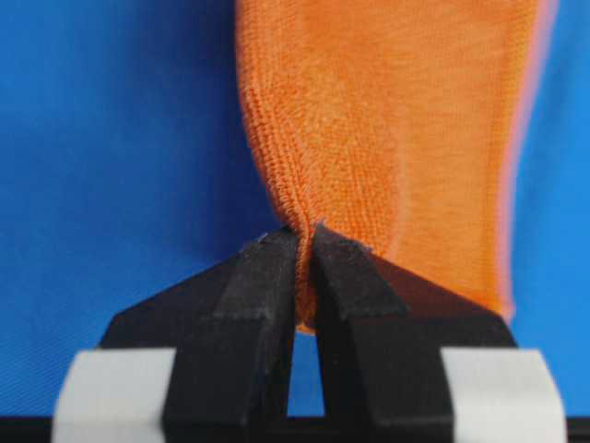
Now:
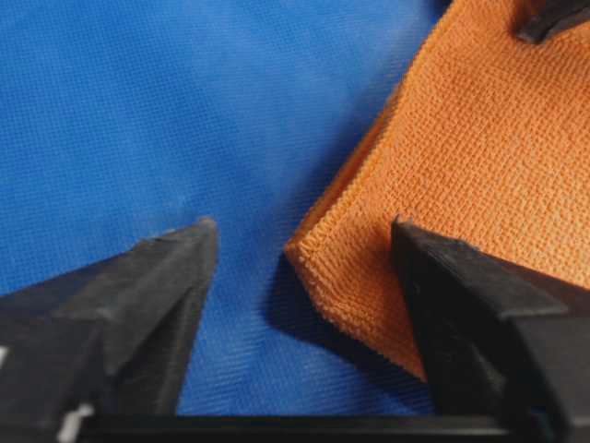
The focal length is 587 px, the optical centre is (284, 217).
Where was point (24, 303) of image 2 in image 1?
on the gripper
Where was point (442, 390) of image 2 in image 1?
on the gripper
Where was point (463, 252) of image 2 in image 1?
on the gripper
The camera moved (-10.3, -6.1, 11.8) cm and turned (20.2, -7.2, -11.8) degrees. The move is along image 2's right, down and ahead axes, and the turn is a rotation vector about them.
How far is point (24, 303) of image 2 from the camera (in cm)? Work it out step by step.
In image 1: it moves with the camera, so can't triangulate
Depth by eye ≈ 8.9 cm
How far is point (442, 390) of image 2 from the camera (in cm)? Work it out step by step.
In image 1: it moves with the camera, so can't triangulate
Depth by eye ≈ 12.8 cm
